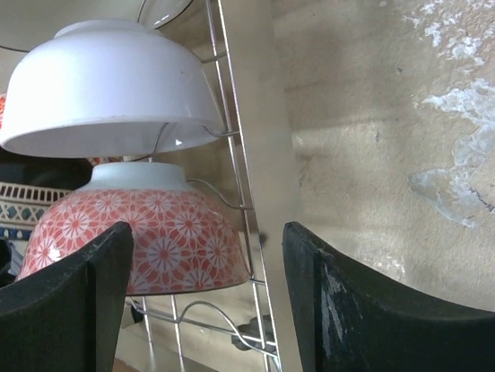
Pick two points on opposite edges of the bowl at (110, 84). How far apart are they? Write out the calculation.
True size ≈ 9.4 cm
Edges: (7, 90), (210, 85)
Size in pixels = √((210 − 7)² + (90 − 85)²) = 203 px
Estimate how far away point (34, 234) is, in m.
0.18
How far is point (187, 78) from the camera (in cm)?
18.1
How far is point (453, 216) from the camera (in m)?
0.17
